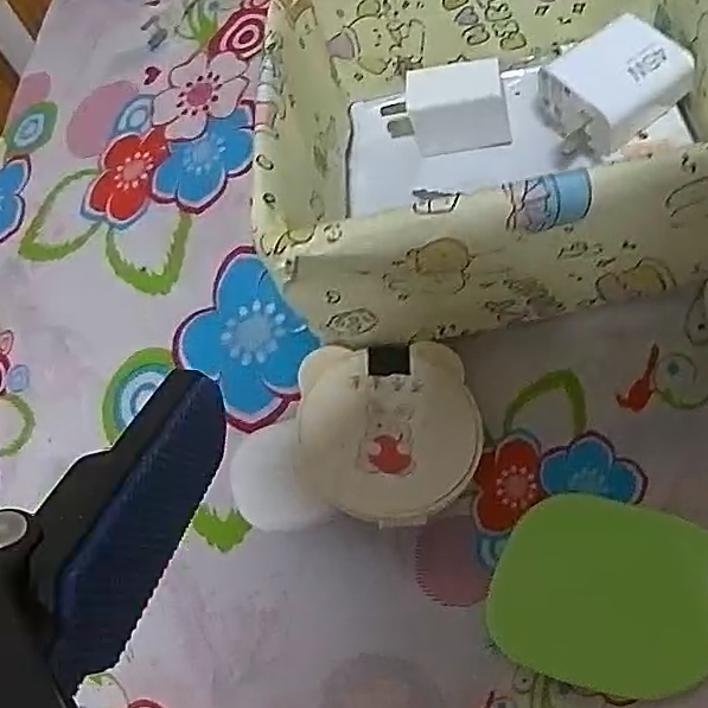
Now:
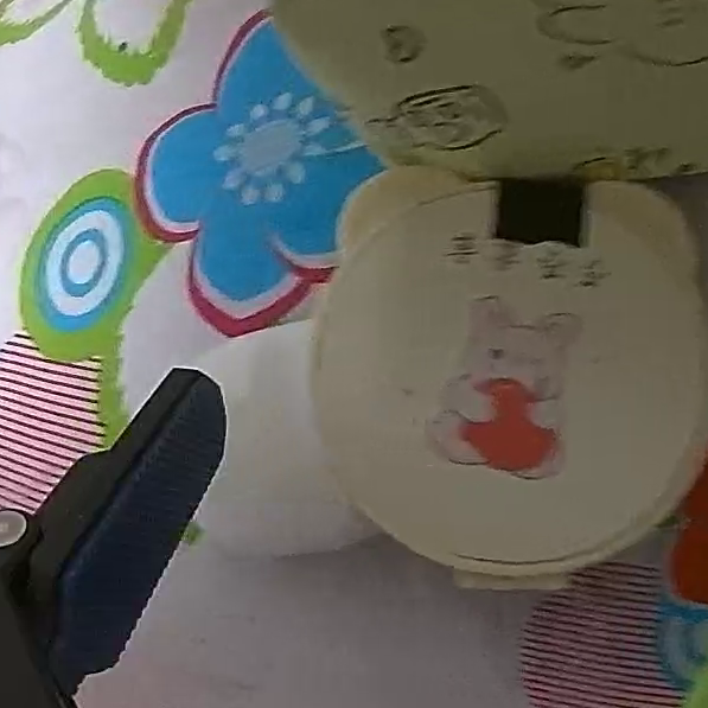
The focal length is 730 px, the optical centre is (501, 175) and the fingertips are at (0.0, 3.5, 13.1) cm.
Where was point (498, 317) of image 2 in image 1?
[377, 409]
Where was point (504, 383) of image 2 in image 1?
[384, 437]
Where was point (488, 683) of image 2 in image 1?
[399, 582]
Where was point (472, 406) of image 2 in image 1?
[371, 448]
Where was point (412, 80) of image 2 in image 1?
[336, 309]
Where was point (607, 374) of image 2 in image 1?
[429, 428]
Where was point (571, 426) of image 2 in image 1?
[416, 452]
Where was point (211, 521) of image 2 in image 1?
[255, 520]
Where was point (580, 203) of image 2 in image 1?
[408, 354]
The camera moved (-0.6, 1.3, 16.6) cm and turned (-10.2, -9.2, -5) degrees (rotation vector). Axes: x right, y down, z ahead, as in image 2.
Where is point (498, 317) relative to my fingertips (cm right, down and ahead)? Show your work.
In image 1: (377, 409)
Lens distortion: too large to triangulate
Estimated depth ≈ 12.9 cm
Right of the camera = (x - centre x) × depth / focal length = (498 - 501) × 12.9 / 730 = -0.1 cm
Down from the camera = (y - centre y) × depth / focal length = (317 - 175) × 12.9 / 730 = 2.5 cm
From the fingertips = (right, down, depth) - fingertips = (-0.1, 2.5, 12.9) - (0.0, 3.5, 13.1) = (-0.1, -1.0, -0.2) cm
Between the fingers? yes
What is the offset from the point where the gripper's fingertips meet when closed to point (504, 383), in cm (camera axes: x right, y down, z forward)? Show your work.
In image 1: (384, 437)
Lens distortion: too large to triangulate
Estimated depth ≈ 12.2 cm
Right of the camera = (x - centre x) × depth / focal length = (504 - 501) × 12.2 / 730 = 0.1 cm
Down from the camera = (y - centre y) × depth / focal length = (383 - 175) × 12.2 / 730 = 3.5 cm
From the fingertips = (right, down, depth) - fingertips = (0.1, 3.5, 12.2) - (0.0, 3.5, 13.1) = (0.1, 0.0, -0.9) cm
Between the fingers? yes
